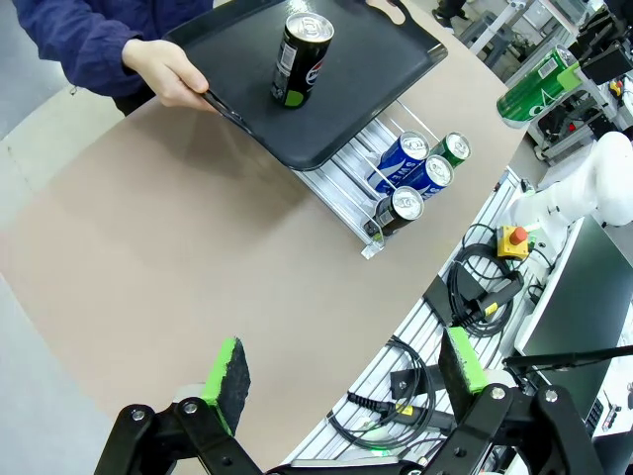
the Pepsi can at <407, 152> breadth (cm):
4.8
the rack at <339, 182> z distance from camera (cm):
61.5
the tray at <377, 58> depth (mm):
521
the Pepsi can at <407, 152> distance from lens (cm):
50.8
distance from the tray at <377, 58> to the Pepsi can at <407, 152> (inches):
6.6
